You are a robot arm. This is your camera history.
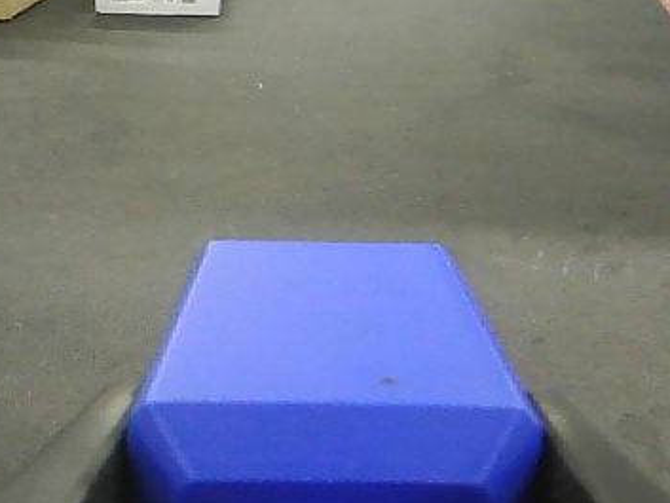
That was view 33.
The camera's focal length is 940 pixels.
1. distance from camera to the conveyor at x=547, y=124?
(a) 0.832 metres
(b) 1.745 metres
(a)
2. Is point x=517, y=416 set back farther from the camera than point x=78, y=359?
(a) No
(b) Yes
(a)
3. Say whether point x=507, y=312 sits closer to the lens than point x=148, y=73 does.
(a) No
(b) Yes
(b)
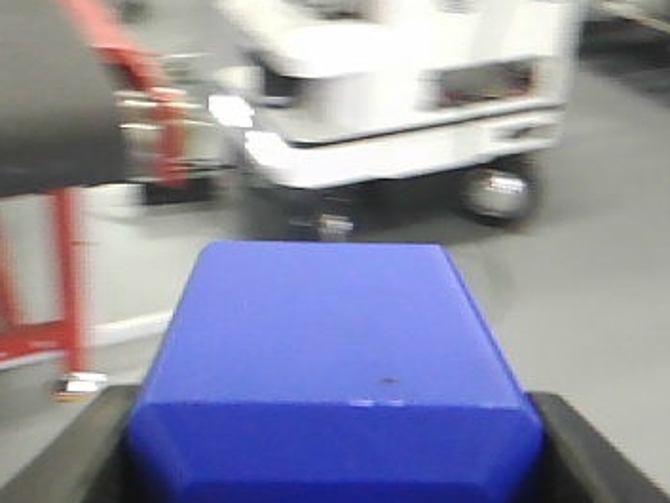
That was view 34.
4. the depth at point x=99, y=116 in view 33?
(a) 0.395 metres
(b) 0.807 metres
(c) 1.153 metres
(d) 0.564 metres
(b)
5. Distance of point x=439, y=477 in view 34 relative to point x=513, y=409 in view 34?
0.012 metres.
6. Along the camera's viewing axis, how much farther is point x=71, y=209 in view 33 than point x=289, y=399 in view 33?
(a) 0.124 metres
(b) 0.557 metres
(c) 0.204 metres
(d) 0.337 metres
(b)
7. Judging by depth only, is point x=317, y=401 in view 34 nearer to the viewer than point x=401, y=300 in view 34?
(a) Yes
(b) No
(a)
